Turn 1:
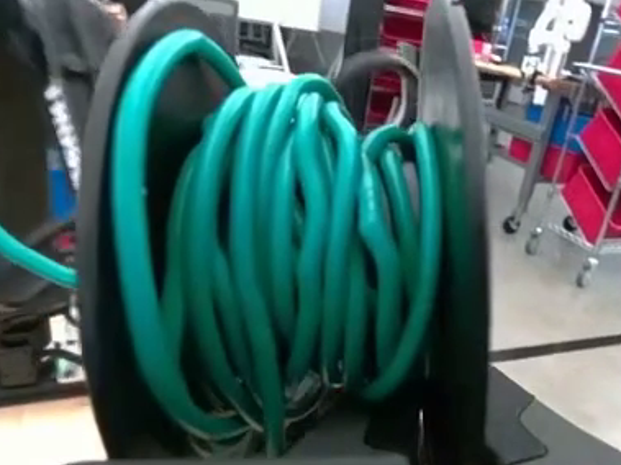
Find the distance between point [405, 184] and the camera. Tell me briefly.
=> Its depth is about 8.6 cm.
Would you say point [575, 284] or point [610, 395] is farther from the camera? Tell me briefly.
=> Point [575, 284].
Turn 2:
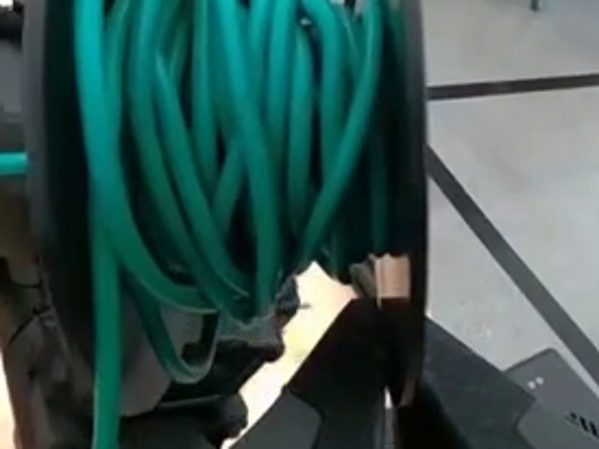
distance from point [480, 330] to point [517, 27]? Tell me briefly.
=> About 157.3 cm apart.
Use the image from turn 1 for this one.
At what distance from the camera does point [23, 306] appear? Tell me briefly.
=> I'd say 50.8 cm.
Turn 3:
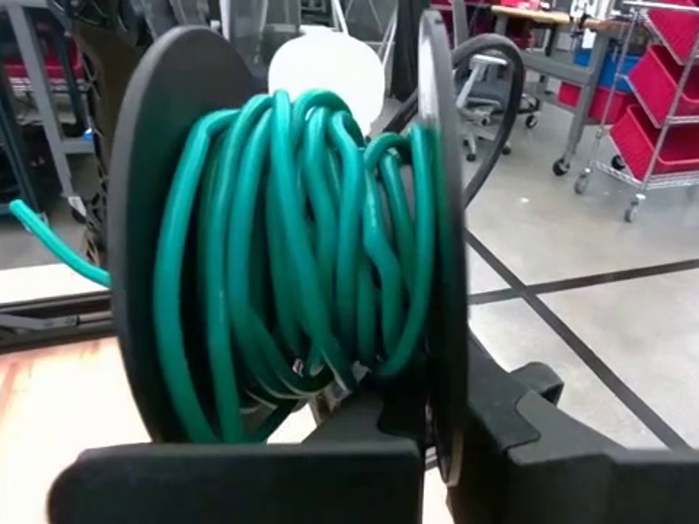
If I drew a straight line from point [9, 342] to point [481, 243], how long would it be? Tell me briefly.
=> 211.7 cm or so.
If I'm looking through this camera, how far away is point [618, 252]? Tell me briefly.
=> Maybe 234.0 cm.
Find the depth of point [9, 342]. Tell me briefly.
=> It's about 54.5 cm away.
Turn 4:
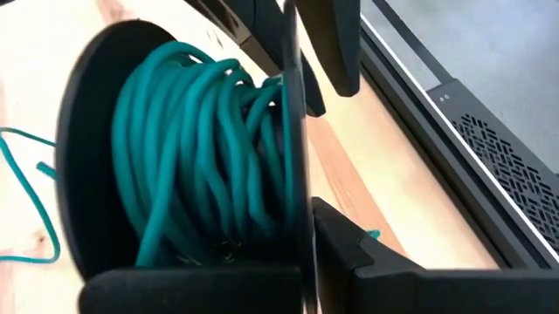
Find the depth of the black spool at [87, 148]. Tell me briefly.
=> About 7.2 cm from the camera.
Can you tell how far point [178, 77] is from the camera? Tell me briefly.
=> Estimated at 8.5 cm.
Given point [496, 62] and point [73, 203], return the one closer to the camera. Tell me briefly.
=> Point [73, 203] is closest.
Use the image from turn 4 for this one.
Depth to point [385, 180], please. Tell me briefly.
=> I'd estimate 20.1 cm.
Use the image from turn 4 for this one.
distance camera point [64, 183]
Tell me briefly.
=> Somewhere near 6.7 cm.
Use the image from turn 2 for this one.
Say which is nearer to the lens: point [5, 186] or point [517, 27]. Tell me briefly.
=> Point [5, 186] is nearer.
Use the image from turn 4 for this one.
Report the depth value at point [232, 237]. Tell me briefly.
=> About 8.2 cm.
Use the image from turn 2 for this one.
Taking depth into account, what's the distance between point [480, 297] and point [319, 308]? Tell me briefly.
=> roughly 120.3 cm
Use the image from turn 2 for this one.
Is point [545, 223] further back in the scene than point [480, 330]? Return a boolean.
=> True
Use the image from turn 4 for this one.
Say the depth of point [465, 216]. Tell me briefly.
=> The camera is 19.1 cm from point [465, 216].
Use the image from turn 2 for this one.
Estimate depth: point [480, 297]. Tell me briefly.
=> Approximately 160.1 cm.
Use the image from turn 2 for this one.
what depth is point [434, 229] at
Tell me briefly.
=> Maybe 173.1 cm.
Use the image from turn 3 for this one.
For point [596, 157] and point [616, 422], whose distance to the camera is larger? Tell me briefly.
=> Point [596, 157], it's more distant.
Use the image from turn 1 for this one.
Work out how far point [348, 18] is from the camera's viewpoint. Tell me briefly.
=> I'd estimate 435.6 cm.
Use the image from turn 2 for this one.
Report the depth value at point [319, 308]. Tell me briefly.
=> It's about 47.1 cm away.
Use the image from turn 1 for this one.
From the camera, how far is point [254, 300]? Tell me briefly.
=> It's 8.2 cm away.
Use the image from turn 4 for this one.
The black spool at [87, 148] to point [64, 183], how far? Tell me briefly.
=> About 1.0 cm apart.
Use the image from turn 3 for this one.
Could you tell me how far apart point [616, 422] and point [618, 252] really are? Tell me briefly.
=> Best guess: 121.2 cm.
